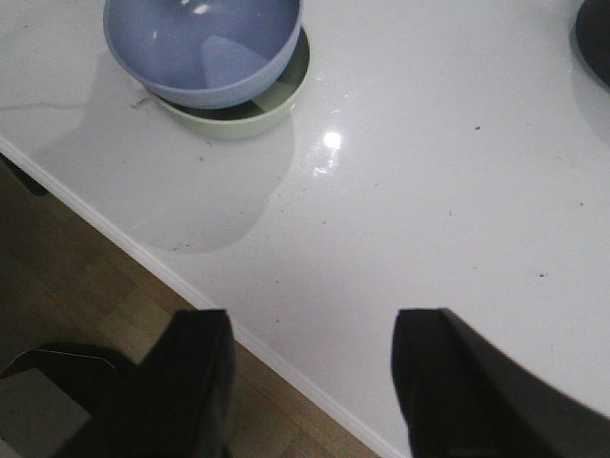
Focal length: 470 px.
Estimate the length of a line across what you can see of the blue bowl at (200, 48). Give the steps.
Actual size ≈ 11.9 cm
Edges: (112, 54), (293, 54)
Apparent size = 293 − 112 = 181 px
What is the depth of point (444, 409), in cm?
7.9
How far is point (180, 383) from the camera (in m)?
0.082
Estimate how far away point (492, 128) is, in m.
0.424
